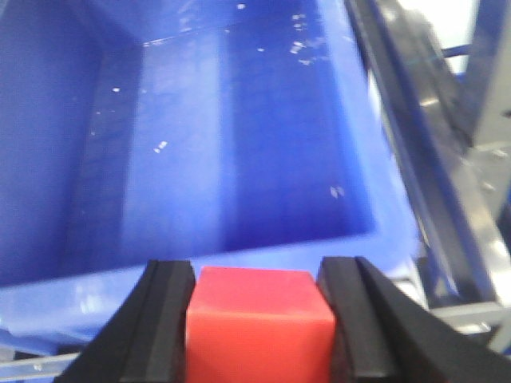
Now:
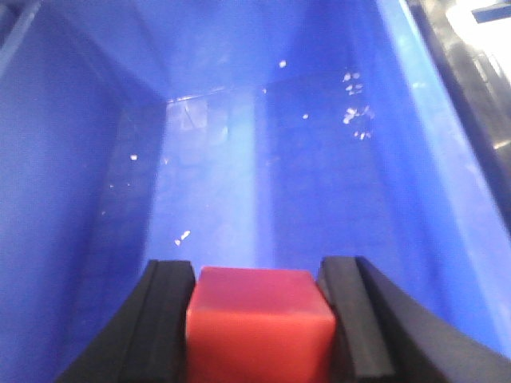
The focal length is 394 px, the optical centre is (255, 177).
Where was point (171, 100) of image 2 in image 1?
[146, 42]
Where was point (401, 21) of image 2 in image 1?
out of view
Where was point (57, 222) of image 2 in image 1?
[57, 135]
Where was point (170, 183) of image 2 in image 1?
[149, 109]
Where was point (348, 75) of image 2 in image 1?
[297, 15]
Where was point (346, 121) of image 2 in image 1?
[294, 52]
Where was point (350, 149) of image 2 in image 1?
[297, 73]
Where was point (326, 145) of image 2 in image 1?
[277, 71]
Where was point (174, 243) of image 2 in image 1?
[155, 152]
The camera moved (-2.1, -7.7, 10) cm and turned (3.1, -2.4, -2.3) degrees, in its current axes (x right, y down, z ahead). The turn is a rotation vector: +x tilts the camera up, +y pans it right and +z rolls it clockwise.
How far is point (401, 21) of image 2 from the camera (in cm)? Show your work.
Match in image 1: out of view, so can't triangulate
Depth ≈ 27.3 cm
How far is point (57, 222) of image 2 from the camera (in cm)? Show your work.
Match in image 1: (57, 135)
Lens distortion: small
Corrected for the turn = (57, 135) rotated by (-3.1, 2.4, 2.3) degrees = (79, 150)
Shift in y = 150 - 222 = -72 px
Pixels from centre = 150 - 177 = -27 px
Depth = (focal length * move down - pixels from centre * move ahead) / shift = (394 * (-7.7) - (-27) * 10) / (-72) = (-3033.8 - (-270)) / (-72) = -2763.8 / (-72) = 38.4 cm
